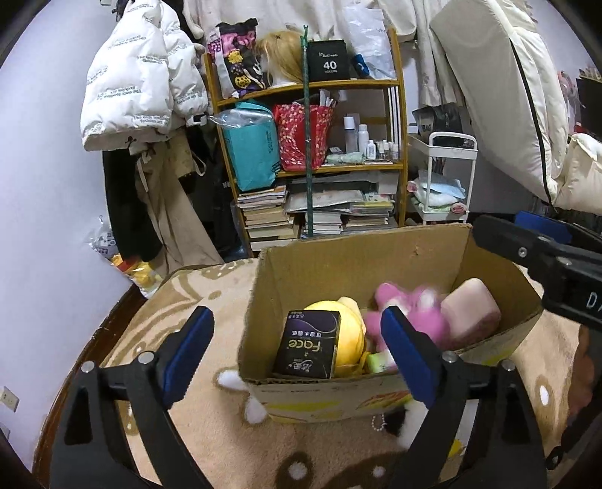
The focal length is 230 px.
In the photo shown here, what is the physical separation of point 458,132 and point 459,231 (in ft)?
1.857

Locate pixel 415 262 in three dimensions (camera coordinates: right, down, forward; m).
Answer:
(0.134, 0.020, 0.241)

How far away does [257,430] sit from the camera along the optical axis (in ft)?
0.538

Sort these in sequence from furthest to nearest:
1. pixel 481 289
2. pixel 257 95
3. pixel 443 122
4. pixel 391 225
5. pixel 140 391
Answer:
pixel 391 225 > pixel 257 95 > pixel 443 122 > pixel 481 289 > pixel 140 391

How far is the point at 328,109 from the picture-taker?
724 mm

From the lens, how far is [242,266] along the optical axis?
16.29 inches

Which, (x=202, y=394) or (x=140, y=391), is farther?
(x=202, y=394)

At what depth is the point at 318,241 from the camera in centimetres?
22.7

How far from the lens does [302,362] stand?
0.536 ft

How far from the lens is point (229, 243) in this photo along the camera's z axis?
1.053 metres

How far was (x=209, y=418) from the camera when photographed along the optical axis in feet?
0.574

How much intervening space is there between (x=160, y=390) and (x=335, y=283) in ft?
0.709

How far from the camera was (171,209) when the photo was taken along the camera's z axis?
2.706 ft

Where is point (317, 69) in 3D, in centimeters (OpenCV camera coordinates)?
(6.8, -60.6, 62.9)

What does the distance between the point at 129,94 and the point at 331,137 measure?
0.779 metres

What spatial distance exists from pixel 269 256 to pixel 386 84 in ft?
2.544

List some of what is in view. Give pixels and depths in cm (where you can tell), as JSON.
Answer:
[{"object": "pink plush bear", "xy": [410, 312]}, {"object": "wooden shelf", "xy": [362, 167], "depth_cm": 79.6}, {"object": "yellow plush", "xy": [348, 331], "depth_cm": 20.1}, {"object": "white puffer jacket", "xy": [139, 75], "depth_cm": 39.1}, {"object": "open cardboard box", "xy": [361, 260], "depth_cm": 23.8}, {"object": "black tissue pack", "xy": [309, 344], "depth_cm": 17.3}]
